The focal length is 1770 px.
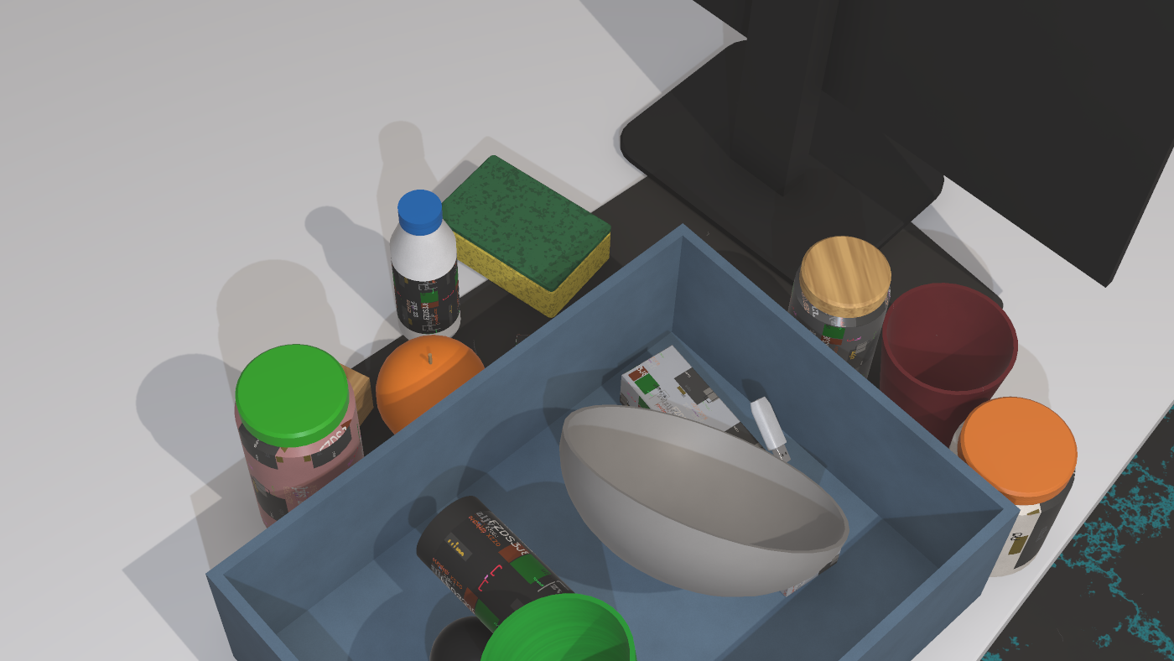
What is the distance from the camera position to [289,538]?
1.088 meters

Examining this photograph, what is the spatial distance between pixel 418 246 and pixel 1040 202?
0.425m

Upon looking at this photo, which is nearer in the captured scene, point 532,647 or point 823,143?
point 532,647

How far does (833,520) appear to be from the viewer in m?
1.127

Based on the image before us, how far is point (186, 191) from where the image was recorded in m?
1.377

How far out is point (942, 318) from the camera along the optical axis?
4.055 feet

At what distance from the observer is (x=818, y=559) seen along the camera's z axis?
3.457ft

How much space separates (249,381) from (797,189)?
486 mm

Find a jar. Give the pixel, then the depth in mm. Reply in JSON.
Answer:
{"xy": [295, 425], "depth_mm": 1083}

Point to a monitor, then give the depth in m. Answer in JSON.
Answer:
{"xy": [941, 89], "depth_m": 1.203}

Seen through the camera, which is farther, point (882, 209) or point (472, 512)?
point (882, 209)

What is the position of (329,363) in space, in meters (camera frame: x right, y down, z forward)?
(-0.162, 0.021, 1.110)

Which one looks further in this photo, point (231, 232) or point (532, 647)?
point (231, 232)

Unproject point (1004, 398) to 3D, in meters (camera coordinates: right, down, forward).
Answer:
(0.272, 0.044, 1.152)

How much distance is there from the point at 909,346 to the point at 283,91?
1.807 feet

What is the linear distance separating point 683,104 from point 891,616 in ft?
1.716

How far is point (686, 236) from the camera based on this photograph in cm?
121.0

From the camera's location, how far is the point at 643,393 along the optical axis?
1232mm

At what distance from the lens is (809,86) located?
127.7 centimetres
